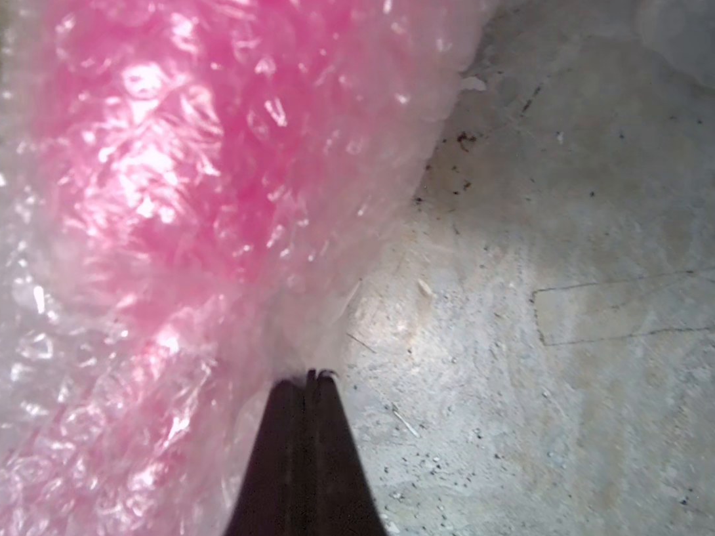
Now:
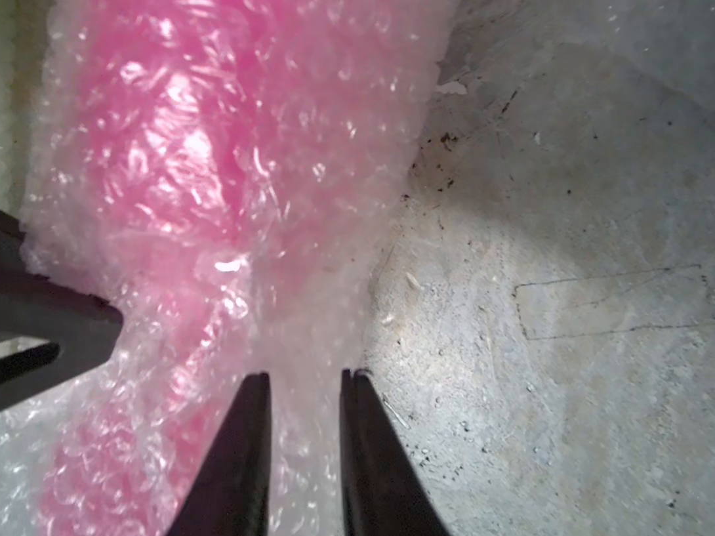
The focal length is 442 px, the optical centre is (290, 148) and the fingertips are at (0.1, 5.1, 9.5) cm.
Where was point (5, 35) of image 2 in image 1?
out of view
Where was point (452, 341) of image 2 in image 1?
[466, 349]
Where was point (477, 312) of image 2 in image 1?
[493, 319]
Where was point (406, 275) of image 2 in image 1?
[418, 283]
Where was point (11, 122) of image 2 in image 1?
out of view
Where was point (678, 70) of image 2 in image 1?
[712, 66]
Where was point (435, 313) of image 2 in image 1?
[448, 321]
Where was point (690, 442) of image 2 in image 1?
[705, 441]
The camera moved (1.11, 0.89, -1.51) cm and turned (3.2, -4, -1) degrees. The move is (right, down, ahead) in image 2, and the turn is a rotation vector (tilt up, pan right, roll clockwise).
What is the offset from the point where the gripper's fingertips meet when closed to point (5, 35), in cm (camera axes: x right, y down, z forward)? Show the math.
In image 1: out of view, so can't triangulate
Estimated depth ≈ 19.0 cm
Right of the camera ≈ -12.3 cm
Down from the camera ≈ -4.5 cm
Offset = (right, down, depth) - fingertips = (-12.3, -4.5, 19.0) - (0.1, 5.1, 9.5) = (-12.4, -9.6, 9.5) cm
Between the fingers? no
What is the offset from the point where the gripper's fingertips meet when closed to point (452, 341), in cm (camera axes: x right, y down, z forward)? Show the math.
In image 1: (466, 349)
Lens distortion: small
Corrected for the turn = (466, 349) rotated by (-3.2, 4, 1) degrees = (504, 390)
Shift in x = 504 - 452 = 52 px
Pixels from centre = 504 - 290 = 214 px
Depth = (focal length × move right - pixels from centre × move ahead) / shift = (442 × 1.11 - 214 × (-1.51)) / 52 = (490.62 - (-323.14)) / 52 = 813.76 / 52 = 15.6 cm
Right of the camera ≈ 5.7 cm
Down from the camera ≈ 6.4 cm
Offset = (right, down, depth) - fingertips = (5.7, 6.4, 15.6) - (0.1, 5.1, 9.5) = (5.6, 1.3, 6.1) cm
Between the fingers? no
